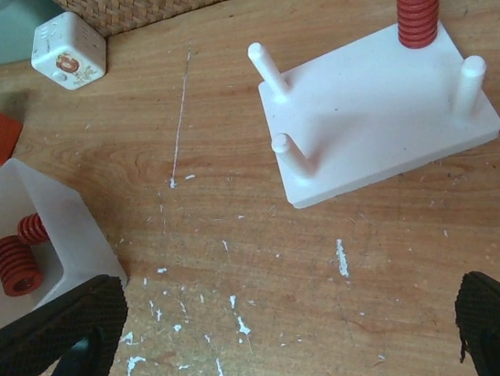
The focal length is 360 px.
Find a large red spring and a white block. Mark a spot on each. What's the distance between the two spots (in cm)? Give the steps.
Large red spring: pixel (417, 8), depth: about 24.6 cm
White block: pixel (69, 50), depth: about 37.9 cm
Gap in the image plane: about 32.6 cm
Depth gap = 37.9 - 24.6 = 13.3 cm
Straight-line distance = sqrt(gap in the image plane^2 + depth gap^2) = sqrt(32.6^2 + 13.3^2) = 35.2 cm
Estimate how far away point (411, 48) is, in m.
0.282
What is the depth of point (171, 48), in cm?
40.2
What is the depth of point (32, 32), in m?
0.420
